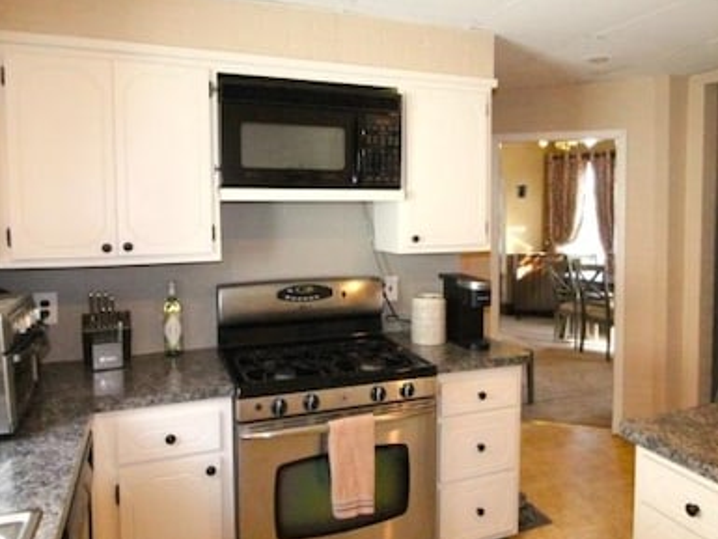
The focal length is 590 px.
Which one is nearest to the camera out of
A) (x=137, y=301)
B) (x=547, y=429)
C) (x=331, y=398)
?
(x=331, y=398)

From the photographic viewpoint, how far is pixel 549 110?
4.00 meters

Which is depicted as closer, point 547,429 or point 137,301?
point 137,301

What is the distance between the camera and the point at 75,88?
2.16m

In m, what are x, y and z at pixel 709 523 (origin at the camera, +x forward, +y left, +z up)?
(1.42, -0.85, -0.61)

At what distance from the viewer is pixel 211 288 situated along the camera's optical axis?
2631mm

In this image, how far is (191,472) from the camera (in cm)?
208

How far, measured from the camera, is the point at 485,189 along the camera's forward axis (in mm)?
2782

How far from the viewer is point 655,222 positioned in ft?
12.3

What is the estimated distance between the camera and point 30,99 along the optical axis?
6.90 feet

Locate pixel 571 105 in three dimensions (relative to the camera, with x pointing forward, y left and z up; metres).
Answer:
(3.96, -1.44, 1.11)

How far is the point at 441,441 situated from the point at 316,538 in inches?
24.2

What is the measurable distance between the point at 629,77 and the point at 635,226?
951mm

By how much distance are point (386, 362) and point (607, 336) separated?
4.96 metres

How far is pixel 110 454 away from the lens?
1.98 m

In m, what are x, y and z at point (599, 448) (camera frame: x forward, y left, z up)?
(3.77, -1.54, -1.14)

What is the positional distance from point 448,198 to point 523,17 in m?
0.86

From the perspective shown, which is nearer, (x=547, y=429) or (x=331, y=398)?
(x=331, y=398)

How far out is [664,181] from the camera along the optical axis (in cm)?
370

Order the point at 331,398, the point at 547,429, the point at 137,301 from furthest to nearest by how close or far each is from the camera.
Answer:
the point at 547,429 > the point at 137,301 > the point at 331,398

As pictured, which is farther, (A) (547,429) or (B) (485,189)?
(A) (547,429)

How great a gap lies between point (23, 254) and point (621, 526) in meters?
2.86

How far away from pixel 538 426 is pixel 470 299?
6.45 feet
